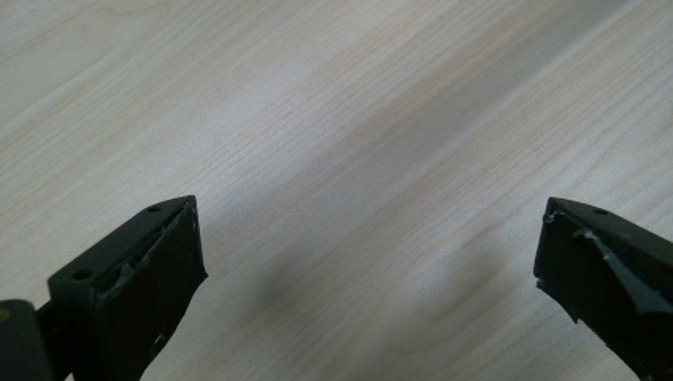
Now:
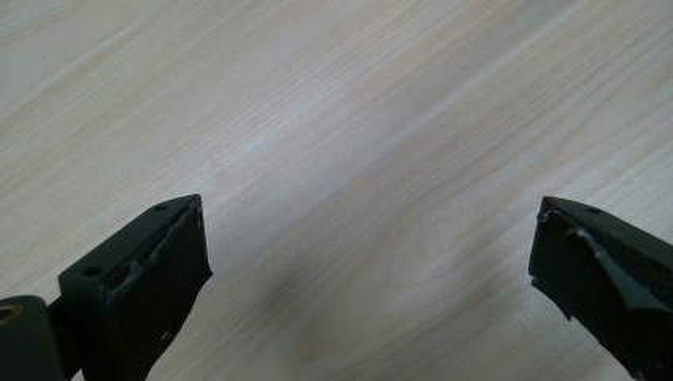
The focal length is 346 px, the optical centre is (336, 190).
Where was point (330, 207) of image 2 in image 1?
[328, 264]
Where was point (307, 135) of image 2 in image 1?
[300, 185]
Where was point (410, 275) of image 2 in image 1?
[412, 338]
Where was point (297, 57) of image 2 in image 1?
[288, 97]
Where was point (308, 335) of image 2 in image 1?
out of view
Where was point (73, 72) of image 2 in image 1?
[43, 111]
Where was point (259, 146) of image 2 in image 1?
[250, 197]
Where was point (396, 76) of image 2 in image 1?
[393, 120]
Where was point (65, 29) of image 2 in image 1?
[32, 61]
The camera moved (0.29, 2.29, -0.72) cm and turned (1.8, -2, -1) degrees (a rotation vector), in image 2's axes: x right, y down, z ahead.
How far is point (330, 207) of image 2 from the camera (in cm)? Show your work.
Match in image 1: (328, 264)
Lens distortion: small
Without the rotation = (328, 264) rotated by (-1.8, 2, 1) degrees = (339, 275)
Shift in y = 275 - 207 = 68 px
Pixels from centre = 275 - 190 = 85 px
Depth = (focal length * move down - pixels from centre * move ahead) / shift = (346 * 2.29 - 85 * (-0.72)) / 68 = (792.34 - (-61.2)) / 68 = 853.54 / 68 = 12.6 cm
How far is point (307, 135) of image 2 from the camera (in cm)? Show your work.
Match in image 1: (300, 185)
Lens distortion: small
Without the rotation = (300, 185) rotated by (-1.8, 2, 1) degrees = (312, 195)
Shift in y = 195 - 135 = 60 px
Pixels from centre = 195 - 190 = 5 px
Depth = (focal length * move down - pixels from centre * move ahead) / shift = (346 * 2.29 - 5 * (-0.72)) / 60 = (792.34 - (-3.6)) / 60 = 795.94 / 60 = 13.3 cm
